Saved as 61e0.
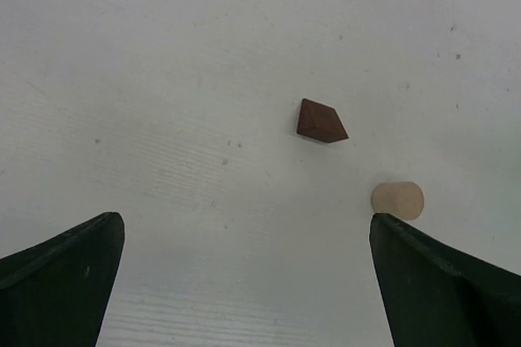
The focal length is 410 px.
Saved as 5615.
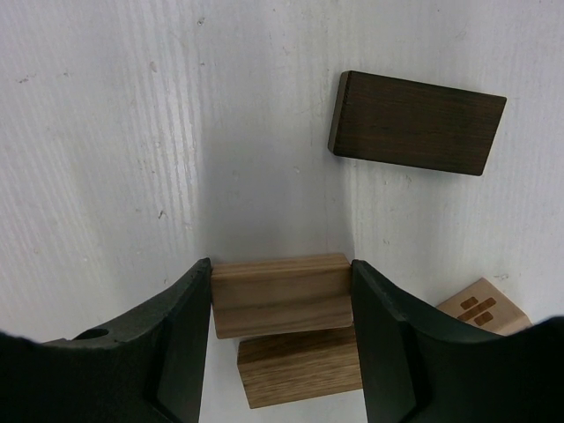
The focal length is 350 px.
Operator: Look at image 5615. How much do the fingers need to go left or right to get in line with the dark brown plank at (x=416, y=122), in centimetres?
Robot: That's 4.7 cm right.
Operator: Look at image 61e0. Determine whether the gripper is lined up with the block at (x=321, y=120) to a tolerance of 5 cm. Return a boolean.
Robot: False
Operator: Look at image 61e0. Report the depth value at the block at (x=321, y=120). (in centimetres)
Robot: 30.2 cm from the camera.
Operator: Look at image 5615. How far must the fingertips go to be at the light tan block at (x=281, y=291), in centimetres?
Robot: Something like 1.5 cm.
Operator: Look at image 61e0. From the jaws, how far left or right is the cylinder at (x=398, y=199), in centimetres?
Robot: Around 10.9 cm right.
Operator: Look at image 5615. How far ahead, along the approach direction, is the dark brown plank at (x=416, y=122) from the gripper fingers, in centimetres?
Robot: Approx. 2.3 cm.
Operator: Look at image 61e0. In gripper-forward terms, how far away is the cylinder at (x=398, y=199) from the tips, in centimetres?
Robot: The cylinder at (x=398, y=199) is 11.0 cm ahead.
